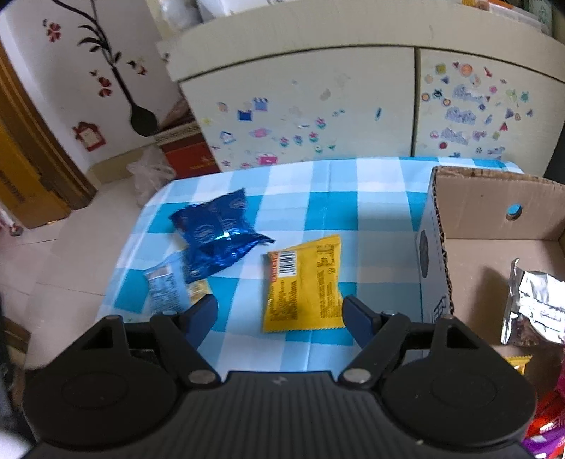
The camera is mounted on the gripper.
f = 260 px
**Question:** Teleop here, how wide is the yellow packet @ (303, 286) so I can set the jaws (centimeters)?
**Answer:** Approximately 5.8 cm.

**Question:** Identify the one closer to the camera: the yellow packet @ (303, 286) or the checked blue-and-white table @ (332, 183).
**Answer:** The yellow packet is closer to the camera.

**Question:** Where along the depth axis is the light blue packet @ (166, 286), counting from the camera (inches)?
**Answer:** About 9.3 in from the camera.

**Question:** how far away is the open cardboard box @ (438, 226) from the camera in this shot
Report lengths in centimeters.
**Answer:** Approximately 15.0 cm.

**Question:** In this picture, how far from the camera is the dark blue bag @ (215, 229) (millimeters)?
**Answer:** I'd estimate 231 mm.

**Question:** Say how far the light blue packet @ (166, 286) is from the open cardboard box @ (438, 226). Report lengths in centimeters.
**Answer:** roughly 23.8 cm

